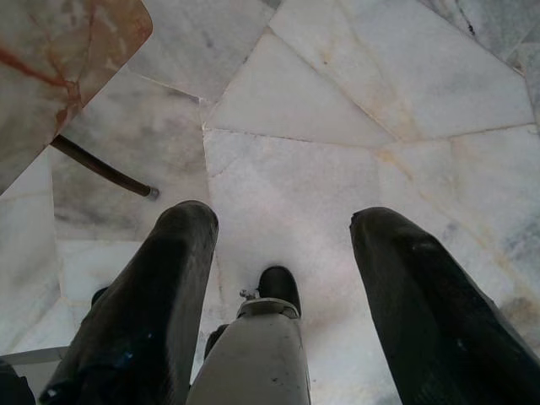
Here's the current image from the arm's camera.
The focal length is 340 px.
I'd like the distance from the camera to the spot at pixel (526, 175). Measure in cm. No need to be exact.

63 centimetres

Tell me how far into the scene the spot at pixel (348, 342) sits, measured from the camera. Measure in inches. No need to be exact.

25 inches

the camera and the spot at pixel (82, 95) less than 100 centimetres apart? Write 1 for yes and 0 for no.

1

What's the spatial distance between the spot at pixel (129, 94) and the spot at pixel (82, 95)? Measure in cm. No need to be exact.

31 centimetres

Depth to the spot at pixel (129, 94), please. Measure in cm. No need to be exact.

68 centimetres

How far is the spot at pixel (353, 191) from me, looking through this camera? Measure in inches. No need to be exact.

25 inches

